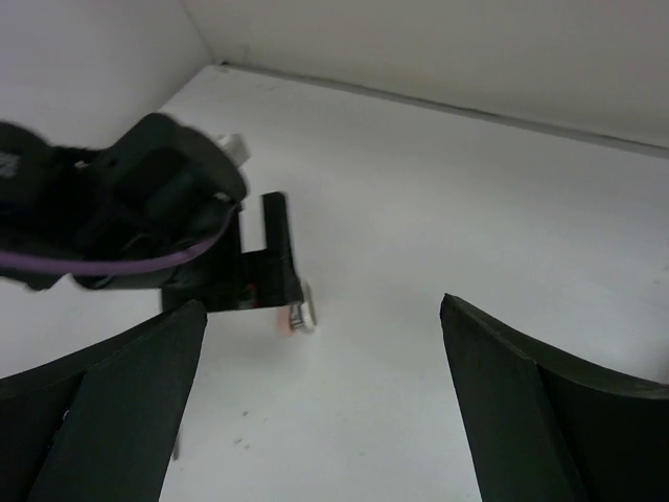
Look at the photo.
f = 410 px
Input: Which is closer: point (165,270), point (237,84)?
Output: Point (165,270).
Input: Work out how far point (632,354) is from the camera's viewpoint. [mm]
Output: 376 millimetres.
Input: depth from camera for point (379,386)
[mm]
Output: 413 millimetres.
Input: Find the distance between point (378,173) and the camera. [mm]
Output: 571 millimetres.
